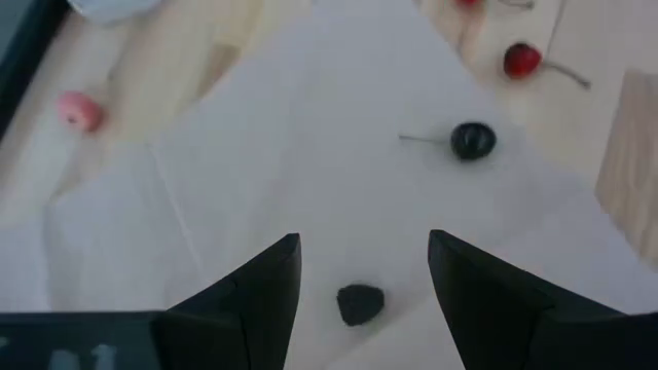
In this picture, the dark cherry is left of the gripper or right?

right

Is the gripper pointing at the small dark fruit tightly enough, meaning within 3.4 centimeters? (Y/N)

N

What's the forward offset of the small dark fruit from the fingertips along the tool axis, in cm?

6.3

